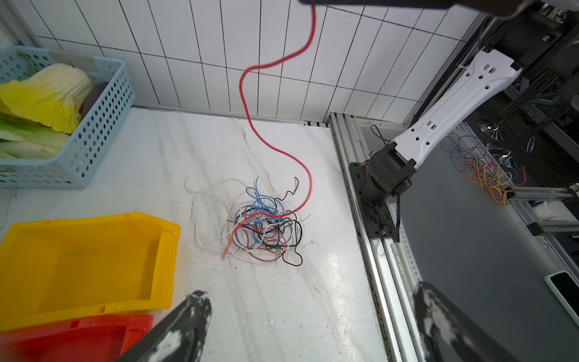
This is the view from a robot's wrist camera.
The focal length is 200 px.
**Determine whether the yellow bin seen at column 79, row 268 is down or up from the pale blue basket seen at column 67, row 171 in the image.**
Down

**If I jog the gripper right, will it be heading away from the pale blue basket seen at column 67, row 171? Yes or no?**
Yes

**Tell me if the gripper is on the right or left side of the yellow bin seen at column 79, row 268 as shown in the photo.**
Right

